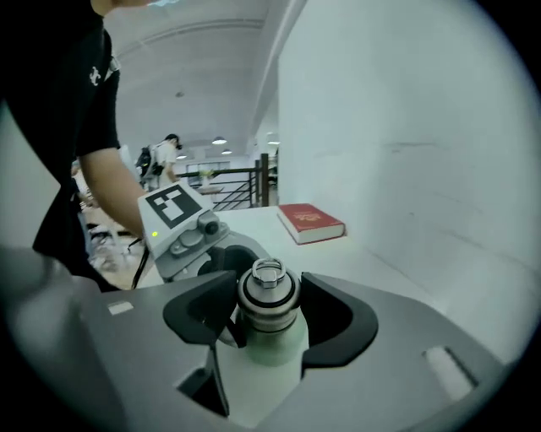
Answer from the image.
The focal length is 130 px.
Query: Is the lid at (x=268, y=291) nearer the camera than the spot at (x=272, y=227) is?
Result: Yes.
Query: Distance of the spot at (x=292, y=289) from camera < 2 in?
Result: No.
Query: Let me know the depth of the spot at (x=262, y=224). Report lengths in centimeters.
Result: Close to 49.9 cm.
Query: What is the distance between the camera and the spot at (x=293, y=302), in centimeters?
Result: The spot at (x=293, y=302) sits about 8.7 cm away.
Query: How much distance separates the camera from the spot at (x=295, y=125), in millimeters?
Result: Approximately 640 mm.
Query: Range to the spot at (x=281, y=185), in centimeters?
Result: It's roughly 97.4 cm from the lens.
